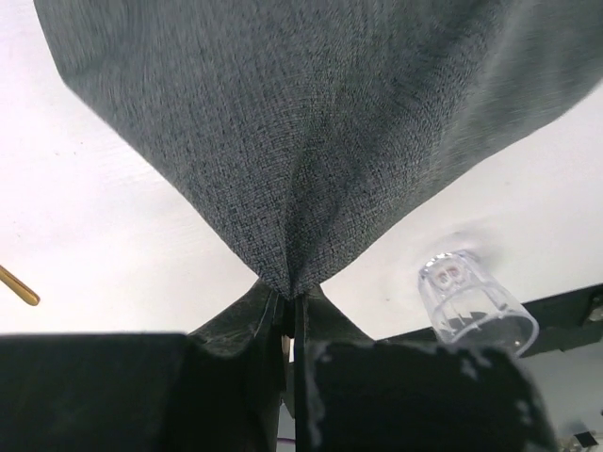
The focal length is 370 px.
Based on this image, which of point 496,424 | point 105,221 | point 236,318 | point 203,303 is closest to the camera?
point 496,424

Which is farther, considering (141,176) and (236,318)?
(141,176)

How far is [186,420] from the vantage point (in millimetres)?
36

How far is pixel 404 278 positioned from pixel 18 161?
348 mm

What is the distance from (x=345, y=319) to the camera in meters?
0.09

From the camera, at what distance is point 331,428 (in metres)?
0.03

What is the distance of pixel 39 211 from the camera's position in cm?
28.6

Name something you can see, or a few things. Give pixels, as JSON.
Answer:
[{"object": "dark grey woven cloth placemat", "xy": [311, 141]}]

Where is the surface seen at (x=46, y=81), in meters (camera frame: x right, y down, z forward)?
(-0.159, -0.088, 0.232)

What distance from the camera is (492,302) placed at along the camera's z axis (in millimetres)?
325

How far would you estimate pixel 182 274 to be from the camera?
0.35 meters

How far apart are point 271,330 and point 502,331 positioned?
0.31 m

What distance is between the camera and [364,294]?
400 mm

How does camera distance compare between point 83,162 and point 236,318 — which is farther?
point 83,162

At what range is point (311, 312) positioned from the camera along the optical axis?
0.09 m

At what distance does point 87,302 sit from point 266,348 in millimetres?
343

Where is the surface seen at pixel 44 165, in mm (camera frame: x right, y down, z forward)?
(-182, -41, 264)
